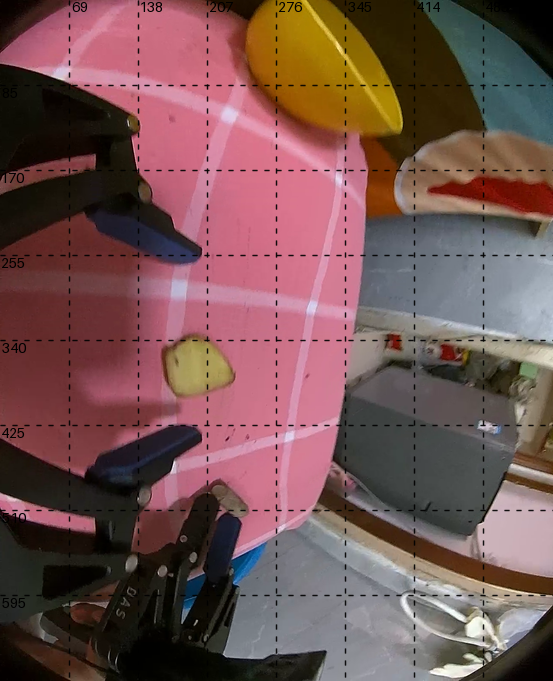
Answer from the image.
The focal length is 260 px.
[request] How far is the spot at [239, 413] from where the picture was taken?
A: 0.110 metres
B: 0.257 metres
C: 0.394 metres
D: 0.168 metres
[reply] D
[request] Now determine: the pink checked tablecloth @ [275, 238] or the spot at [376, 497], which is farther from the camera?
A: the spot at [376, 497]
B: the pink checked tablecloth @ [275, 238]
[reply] A
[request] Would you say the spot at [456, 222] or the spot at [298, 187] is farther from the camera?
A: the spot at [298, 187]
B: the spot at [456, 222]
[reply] B
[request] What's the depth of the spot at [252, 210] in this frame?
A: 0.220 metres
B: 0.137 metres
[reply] B
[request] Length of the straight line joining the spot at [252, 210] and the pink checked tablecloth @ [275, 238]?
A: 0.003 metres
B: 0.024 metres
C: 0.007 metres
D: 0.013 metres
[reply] B
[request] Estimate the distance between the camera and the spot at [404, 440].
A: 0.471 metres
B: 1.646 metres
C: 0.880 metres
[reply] C
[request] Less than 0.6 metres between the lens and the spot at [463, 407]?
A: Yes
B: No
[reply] B
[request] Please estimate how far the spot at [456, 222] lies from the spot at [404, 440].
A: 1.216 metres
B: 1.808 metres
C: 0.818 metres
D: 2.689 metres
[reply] C
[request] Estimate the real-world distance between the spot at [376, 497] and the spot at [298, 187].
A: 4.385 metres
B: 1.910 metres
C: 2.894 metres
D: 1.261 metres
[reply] D
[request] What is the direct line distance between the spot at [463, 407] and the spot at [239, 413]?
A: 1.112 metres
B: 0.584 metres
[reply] A
